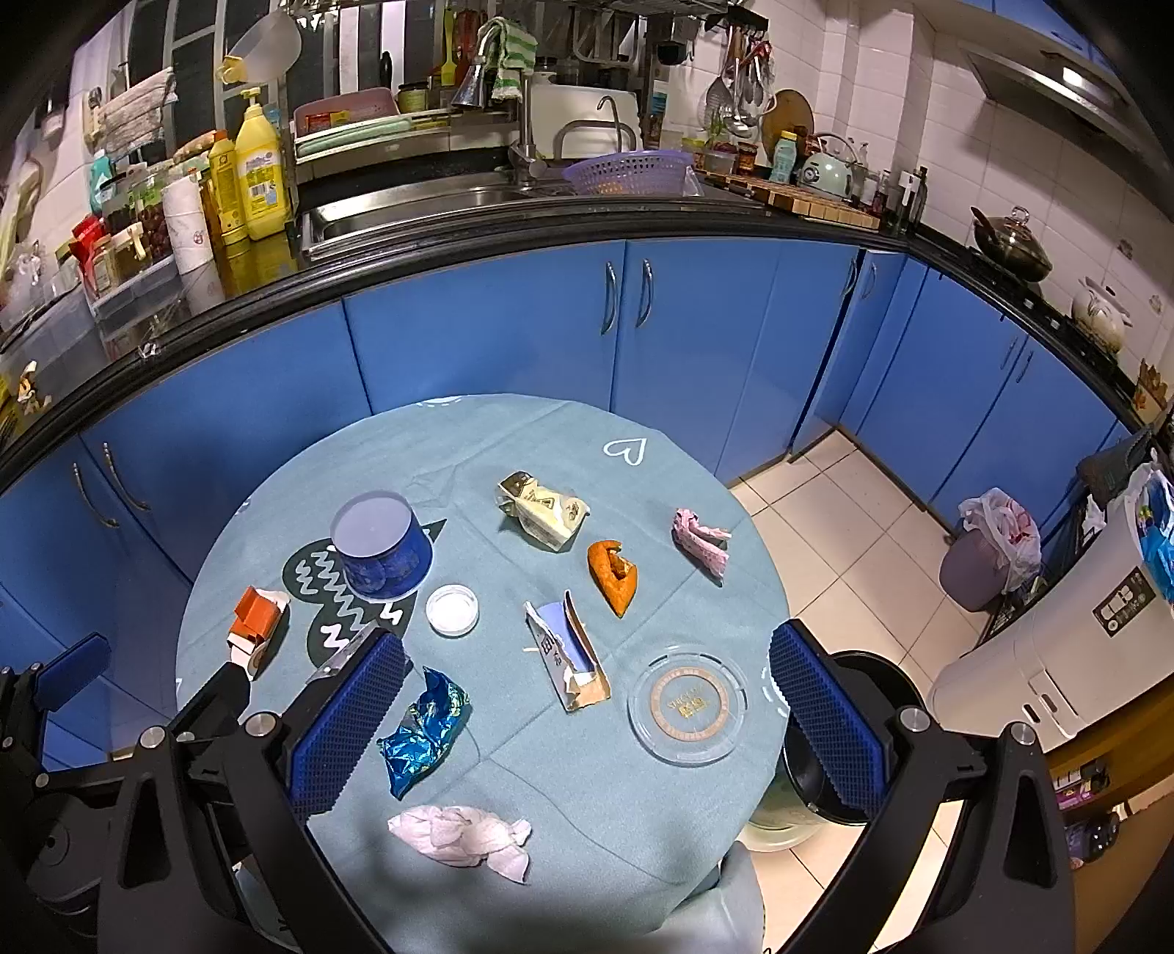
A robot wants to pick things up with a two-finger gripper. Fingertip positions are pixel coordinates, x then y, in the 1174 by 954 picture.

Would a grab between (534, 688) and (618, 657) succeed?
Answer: Yes

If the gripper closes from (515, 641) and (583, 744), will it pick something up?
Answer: No

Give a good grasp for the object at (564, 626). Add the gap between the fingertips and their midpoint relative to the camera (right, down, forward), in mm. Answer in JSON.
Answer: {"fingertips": [[531, 666], [600, 638]], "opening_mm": 55, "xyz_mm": [-14, 111, 310]}

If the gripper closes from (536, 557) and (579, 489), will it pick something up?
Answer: Yes

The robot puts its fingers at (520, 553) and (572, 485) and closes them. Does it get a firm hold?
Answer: Yes

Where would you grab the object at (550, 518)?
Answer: [[499, 530], [586, 495]]

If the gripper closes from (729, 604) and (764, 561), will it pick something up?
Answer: No

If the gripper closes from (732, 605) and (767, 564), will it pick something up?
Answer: No

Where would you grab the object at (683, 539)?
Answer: [[677, 569], [729, 528]]

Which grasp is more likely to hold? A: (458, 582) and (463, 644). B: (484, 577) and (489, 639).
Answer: A

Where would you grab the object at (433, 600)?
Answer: [[417, 627], [489, 599]]

